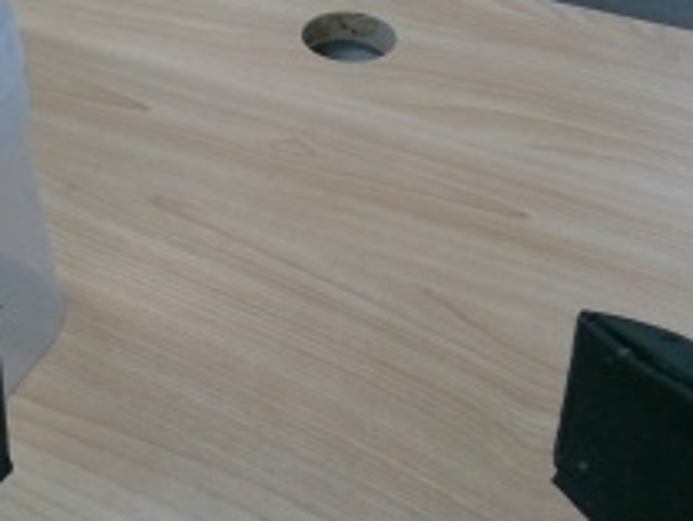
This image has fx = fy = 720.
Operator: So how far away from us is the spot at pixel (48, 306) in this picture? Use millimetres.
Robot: 230 millimetres
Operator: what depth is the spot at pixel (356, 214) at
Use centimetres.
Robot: 29.8 centimetres
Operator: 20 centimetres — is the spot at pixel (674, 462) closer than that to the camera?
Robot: yes
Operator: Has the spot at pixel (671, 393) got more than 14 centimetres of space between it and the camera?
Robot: no
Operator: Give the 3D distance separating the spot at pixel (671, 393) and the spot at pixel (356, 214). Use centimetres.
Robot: 22.1 centimetres
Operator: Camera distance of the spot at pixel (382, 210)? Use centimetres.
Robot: 30.0 centimetres
